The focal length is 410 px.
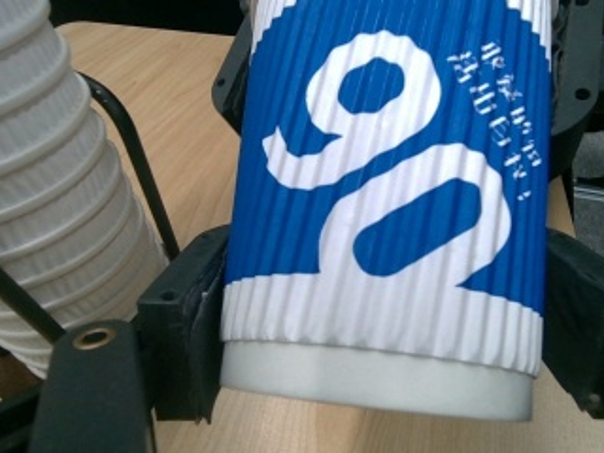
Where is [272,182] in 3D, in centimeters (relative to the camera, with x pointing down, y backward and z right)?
(-0.7, -6.6, -0.5)

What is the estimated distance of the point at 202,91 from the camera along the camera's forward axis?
0.418 m

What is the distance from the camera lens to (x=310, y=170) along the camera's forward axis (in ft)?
0.209

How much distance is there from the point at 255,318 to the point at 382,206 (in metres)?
0.026

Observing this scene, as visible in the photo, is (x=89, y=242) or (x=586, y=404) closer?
(x=586, y=404)

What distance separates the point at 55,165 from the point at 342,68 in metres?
0.110

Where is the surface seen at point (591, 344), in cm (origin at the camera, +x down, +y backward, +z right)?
(2.1, -6.8, 5.2)

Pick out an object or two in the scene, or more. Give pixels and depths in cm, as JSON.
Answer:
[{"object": "cup", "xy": [389, 189], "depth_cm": 6.0}]

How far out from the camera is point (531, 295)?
0.062 m

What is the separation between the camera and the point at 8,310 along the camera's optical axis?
15.6 centimetres

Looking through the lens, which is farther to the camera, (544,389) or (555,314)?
(544,389)

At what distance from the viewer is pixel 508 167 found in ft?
0.198

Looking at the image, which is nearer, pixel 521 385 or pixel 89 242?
pixel 521 385

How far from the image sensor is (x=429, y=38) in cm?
6.1

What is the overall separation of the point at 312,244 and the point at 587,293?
0.051 m

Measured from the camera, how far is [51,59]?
0.128 metres

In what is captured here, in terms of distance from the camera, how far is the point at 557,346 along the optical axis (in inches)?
3.12
